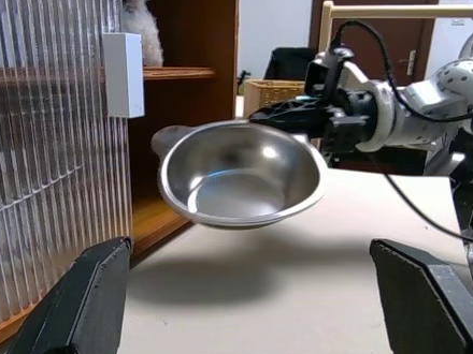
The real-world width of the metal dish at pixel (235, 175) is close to 13.9 cm.
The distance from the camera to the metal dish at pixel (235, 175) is 40.1 cm.
